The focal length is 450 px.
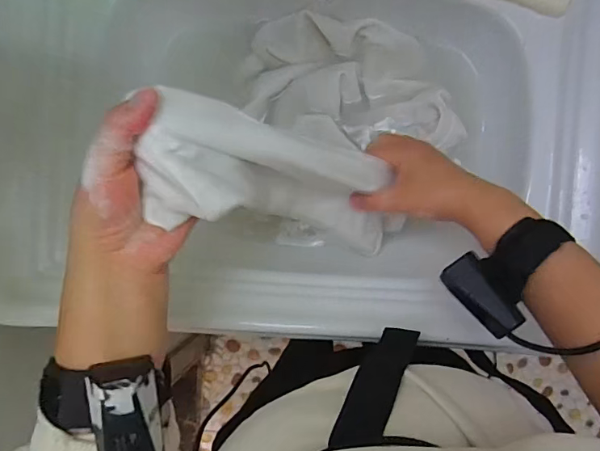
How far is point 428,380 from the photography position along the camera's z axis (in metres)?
0.31

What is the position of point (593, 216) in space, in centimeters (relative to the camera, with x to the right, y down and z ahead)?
(29.2, -1.0, 41.9)

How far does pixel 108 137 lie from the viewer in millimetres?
269

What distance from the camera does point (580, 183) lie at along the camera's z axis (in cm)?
42.9

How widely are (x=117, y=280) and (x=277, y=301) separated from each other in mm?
207

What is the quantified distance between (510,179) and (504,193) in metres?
0.12

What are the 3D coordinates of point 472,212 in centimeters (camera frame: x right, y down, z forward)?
(14.4, -1.0, 36.3)

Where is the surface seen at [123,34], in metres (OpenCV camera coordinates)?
(-0.178, -0.195, 0.502)

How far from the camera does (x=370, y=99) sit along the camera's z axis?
0.53m

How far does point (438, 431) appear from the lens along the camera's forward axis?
0.942 feet

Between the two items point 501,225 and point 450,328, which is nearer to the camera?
point 501,225

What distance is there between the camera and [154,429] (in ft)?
0.86

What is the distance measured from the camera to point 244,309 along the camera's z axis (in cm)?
45.9

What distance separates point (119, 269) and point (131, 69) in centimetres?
30.6

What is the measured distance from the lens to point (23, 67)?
463 mm

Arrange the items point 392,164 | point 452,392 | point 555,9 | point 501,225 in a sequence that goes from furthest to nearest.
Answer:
point 555,9 > point 392,164 > point 501,225 > point 452,392

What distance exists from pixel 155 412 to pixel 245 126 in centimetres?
19.3

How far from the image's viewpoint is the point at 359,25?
509mm

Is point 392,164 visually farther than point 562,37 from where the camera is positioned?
No

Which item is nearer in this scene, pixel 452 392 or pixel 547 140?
pixel 452 392

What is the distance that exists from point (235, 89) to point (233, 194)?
0.28 metres

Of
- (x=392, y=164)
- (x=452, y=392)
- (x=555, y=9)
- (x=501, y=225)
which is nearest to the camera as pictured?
(x=452, y=392)

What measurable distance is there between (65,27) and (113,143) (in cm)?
29.2
